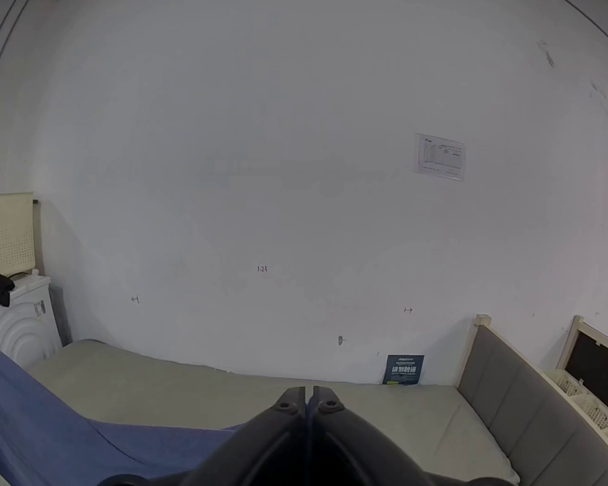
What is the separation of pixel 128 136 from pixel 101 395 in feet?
3.654

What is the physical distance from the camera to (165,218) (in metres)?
1.034

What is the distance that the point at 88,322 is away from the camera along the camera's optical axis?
1.129m

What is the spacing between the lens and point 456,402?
0.810 metres

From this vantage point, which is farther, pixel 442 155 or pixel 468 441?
pixel 442 155

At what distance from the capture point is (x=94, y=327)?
44.42 inches

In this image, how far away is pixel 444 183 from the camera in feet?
3.108

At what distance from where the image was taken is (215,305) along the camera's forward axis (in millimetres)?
1057

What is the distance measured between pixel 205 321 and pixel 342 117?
1009 millimetres

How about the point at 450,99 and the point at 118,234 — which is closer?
the point at 450,99

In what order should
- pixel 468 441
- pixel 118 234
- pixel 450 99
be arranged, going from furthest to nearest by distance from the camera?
pixel 118 234, pixel 450 99, pixel 468 441

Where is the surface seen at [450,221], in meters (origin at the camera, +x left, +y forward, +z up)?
(-0.586, 0.961, 0.103)

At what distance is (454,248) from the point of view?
97.1 cm

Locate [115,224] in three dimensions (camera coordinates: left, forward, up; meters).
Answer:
(0.888, 1.054, 0.117)

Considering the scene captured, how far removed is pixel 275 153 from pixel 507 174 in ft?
3.240

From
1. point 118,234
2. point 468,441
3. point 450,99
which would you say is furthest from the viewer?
point 118,234

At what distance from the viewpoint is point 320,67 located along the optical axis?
0.928 m

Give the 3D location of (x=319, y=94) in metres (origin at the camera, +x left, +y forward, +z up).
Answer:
(-0.054, 0.942, 0.585)

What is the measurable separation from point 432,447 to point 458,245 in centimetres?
77.3

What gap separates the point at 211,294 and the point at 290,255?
14.82 inches

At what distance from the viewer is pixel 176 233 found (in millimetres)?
1037

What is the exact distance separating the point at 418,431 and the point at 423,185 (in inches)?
35.77
